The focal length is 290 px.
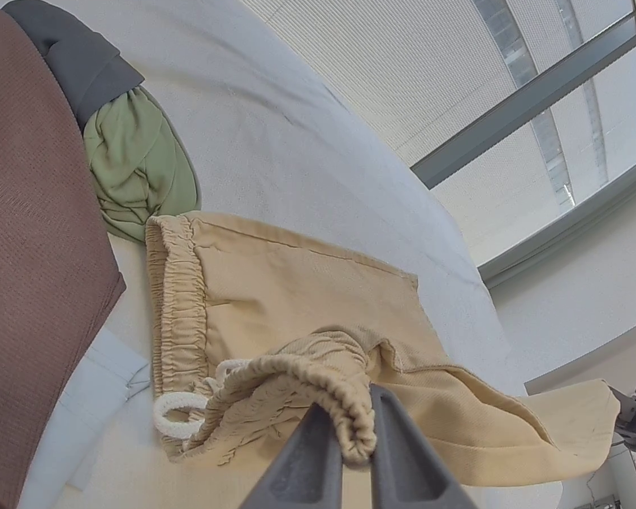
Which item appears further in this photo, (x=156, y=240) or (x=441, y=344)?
(x=441, y=344)

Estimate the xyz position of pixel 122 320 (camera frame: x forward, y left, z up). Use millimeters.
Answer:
(176, 130, -44)

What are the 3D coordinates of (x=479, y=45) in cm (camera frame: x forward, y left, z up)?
(98.3, -69.5, 92.2)

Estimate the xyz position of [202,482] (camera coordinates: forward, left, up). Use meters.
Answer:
(0.156, 0.076, -0.145)

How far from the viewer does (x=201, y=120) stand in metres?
0.329

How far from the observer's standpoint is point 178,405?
0.145 metres

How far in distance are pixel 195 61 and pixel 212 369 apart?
1.392ft

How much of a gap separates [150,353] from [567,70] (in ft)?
5.848

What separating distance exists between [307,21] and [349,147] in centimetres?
64.5

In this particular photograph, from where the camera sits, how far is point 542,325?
160.1 centimetres

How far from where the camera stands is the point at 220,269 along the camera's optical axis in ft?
0.702

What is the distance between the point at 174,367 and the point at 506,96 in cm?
167.3

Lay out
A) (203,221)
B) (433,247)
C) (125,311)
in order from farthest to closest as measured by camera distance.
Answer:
(433,247), (203,221), (125,311)

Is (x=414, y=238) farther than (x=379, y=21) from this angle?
No

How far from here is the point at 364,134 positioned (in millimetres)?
969

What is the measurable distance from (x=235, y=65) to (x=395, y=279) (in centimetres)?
48.3

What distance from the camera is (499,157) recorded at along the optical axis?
1.338 metres

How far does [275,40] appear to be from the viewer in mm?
782

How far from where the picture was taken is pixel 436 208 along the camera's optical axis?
1302 millimetres

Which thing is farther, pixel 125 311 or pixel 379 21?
pixel 379 21

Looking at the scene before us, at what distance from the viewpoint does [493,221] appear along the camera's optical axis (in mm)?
1696

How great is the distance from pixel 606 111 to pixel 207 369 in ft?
6.947

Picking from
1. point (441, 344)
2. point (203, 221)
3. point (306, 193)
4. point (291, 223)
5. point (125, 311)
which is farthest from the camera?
point (441, 344)
